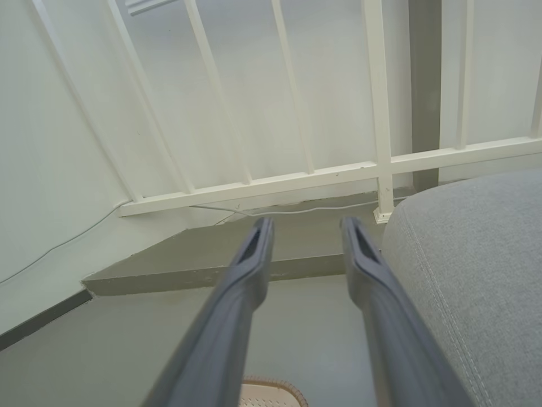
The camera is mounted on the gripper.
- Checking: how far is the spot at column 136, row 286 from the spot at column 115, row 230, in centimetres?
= 20.2
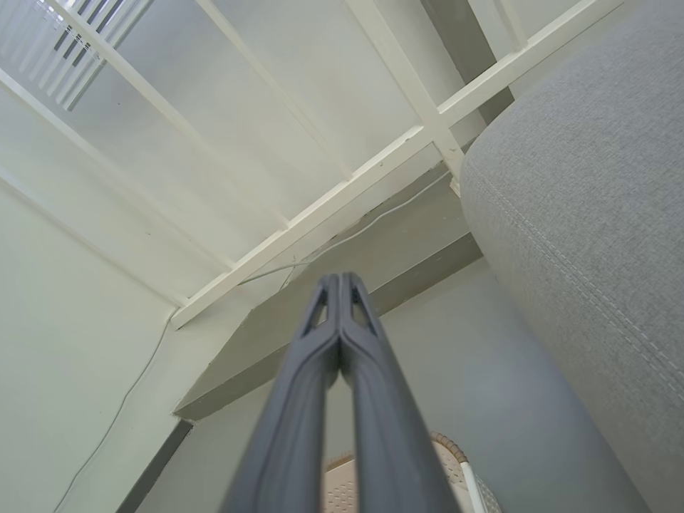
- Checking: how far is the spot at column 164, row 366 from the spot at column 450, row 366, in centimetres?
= 78.4
